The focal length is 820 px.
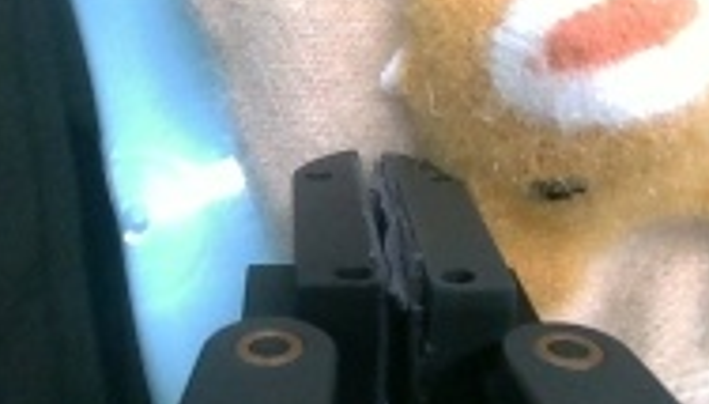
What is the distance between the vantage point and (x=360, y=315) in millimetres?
83

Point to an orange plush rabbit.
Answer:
[593,58]

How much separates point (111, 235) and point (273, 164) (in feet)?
0.100

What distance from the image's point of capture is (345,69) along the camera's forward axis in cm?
11.2

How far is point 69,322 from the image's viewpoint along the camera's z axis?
11.4cm

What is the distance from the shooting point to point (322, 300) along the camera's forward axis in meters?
0.082

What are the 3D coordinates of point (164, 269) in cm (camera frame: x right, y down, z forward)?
(-3.1, 1.1, 13.0)

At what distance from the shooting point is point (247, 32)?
11.5cm

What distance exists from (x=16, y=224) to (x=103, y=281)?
0.016m

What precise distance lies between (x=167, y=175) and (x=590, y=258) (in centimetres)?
6.7

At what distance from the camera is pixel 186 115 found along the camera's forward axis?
0.437ft

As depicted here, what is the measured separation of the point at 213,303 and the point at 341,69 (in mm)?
43

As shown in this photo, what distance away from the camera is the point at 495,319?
0.262 feet

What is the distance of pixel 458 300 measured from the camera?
0.080m

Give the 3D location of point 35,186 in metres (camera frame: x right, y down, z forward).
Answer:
(-0.045, -0.002, 0.113)
